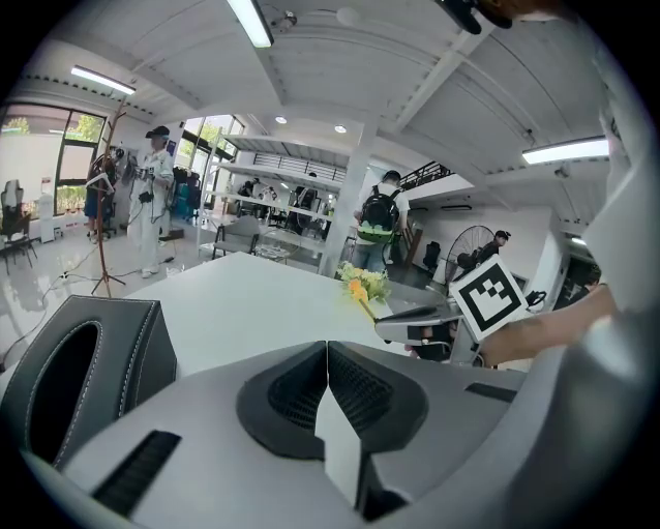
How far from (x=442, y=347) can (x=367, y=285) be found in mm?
302

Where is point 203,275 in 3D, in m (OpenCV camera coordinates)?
(-0.333, 0.029, 0.344)

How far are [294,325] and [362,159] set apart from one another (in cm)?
251.0

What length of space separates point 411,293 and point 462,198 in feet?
10.452

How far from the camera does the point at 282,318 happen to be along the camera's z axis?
1.012 ft

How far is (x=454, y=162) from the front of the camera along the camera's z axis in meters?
2.032

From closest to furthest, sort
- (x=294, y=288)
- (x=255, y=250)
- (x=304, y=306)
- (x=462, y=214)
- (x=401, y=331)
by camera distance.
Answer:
(x=401, y=331)
(x=304, y=306)
(x=294, y=288)
(x=255, y=250)
(x=462, y=214)

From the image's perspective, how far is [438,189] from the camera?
3469mm

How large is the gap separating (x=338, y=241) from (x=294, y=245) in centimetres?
77.0

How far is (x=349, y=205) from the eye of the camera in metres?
2.280

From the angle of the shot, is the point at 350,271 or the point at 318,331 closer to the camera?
the point at 318,331

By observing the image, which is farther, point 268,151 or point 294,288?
point 268,151

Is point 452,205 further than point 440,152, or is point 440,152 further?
point 452,205

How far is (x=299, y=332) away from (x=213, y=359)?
156 mm

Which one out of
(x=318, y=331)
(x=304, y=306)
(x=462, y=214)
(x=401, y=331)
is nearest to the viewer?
(x=401, y=331)

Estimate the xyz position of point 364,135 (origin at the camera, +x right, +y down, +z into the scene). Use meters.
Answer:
(0.528, -1.960, 1.948)

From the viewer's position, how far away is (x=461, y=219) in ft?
12.241

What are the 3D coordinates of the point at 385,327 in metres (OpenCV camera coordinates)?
(0.080, 0.091, 0.210)

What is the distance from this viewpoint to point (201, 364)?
149mm

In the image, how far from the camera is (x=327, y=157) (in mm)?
1940

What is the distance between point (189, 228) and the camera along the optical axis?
8.773 ft

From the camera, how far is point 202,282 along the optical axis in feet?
1.046

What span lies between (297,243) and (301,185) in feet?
3.676
